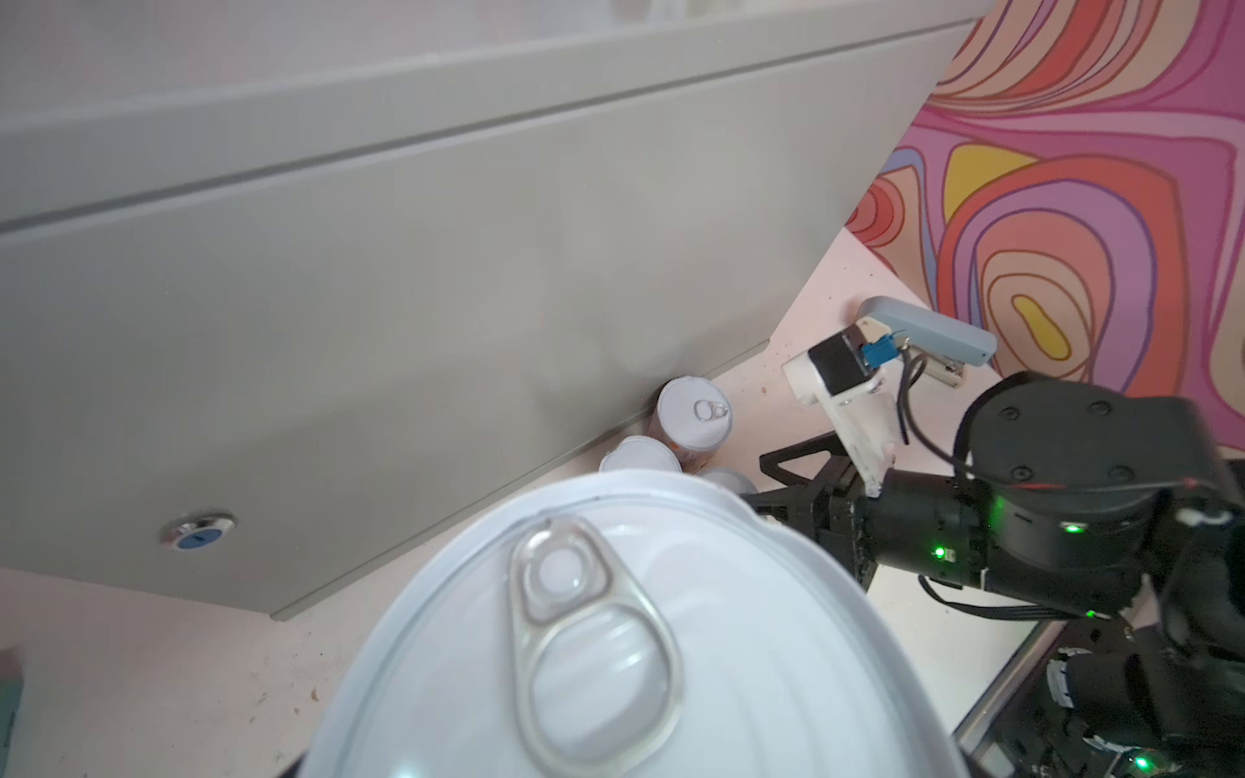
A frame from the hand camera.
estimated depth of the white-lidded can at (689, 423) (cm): 41.1
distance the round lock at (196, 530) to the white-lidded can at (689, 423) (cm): 33.6
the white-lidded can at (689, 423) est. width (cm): 7.3
